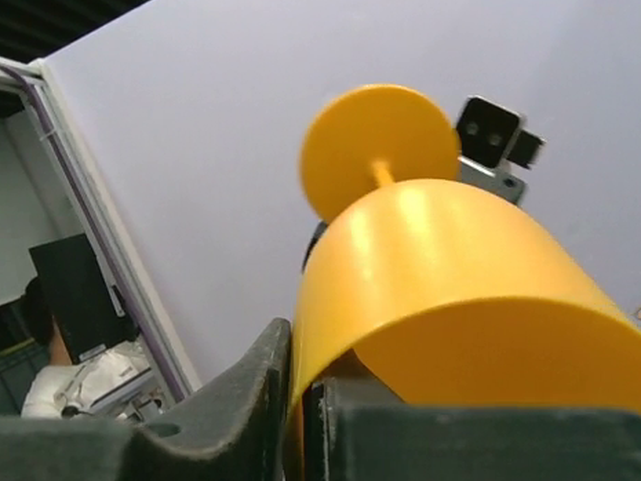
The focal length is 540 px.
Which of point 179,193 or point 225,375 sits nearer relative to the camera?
point 225,375

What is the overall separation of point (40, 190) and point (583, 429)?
443.6cm

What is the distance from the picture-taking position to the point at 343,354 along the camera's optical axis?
0.104 m

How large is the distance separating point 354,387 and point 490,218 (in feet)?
0.177

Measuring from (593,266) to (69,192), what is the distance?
0.739m

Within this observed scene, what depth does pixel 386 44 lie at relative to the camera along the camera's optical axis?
74.0 cm

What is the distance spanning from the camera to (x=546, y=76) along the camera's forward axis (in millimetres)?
716

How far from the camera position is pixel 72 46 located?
2.610 ft

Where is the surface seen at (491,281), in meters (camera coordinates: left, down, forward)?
(-0.030, 0.007, 0.096)

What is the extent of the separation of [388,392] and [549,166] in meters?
0.715

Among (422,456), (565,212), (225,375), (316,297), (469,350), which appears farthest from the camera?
(565,212)

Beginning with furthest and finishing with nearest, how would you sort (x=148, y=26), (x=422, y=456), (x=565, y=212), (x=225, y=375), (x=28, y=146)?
(x=28, y=146), (x=148, y=26), (x=565, y=212), (x=225, y=375), (x=422, y=456)

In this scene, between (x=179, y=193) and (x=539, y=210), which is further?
(x=179, y=193)

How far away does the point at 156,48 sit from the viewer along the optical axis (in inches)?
30.71

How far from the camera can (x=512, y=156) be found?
37.7 centimetres

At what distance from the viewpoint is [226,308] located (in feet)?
2.657

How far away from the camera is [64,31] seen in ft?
10.657

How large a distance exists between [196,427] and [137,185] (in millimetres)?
783

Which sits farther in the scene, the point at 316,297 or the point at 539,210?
the point at 539,210

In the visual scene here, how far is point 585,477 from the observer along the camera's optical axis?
0.102ft

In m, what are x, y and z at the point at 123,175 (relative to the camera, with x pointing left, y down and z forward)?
(0.290, -0.095, 0.807)

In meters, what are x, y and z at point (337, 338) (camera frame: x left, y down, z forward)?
(-0.003, 0.019, 0.104)

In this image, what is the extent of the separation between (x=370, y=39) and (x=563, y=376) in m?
0.679
